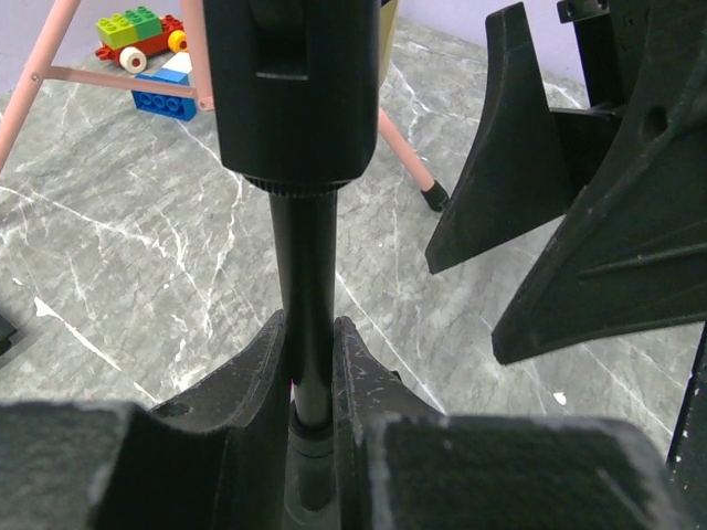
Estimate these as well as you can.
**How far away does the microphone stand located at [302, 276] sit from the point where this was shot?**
10.0 centimetres.

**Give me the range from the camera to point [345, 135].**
7.4 centimetres.

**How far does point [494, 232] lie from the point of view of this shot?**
23.4 centimetres.

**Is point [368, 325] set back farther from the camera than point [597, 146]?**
Yes.

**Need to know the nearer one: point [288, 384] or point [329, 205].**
Point [329, 205].

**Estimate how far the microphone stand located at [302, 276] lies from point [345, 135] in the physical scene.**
3.6 centimetres.

